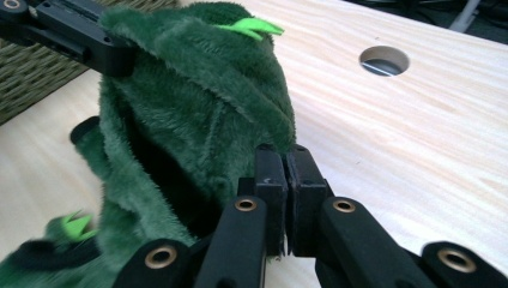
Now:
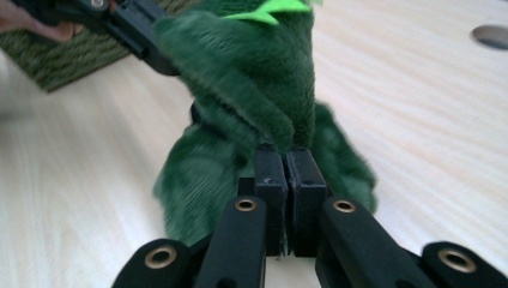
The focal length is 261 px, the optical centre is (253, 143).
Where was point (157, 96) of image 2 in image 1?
[27, 177]
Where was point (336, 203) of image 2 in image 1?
on the gripper
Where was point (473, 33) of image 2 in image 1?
[363, 55]
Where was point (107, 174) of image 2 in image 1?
out of view
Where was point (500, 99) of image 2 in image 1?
[380, 137]
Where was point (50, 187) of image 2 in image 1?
out of view
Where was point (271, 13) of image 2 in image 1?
moved
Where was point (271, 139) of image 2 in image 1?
moved
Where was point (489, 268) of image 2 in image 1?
on the gripper
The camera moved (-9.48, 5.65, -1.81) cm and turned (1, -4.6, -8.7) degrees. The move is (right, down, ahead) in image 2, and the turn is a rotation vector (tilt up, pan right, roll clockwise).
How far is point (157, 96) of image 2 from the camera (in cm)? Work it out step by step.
In image 1: (27, 177)
Lens distortion: small
Without the rotation = (27, 177) rotated by (-1, 4.6, 8.7) degrees = (58, 148)
Parallax in x = 58 − 157 = -99 px
Pixels from centre = 58 − 253 = -195 px
Depth = (focal length × move right − pixels from centre × move ahead) ÷ parallax = (261 × (-9.48) − (-195) × (-1.81)) ÷ (-99) = (-2474.28 − 352.95) ÷ (-99) = -2827.23 ÷ (-99) = 28.6 cm
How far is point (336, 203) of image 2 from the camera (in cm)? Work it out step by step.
In image 1: it moves with the camera, so can't triangulate
Depth by eye ≈ 7.0 cm
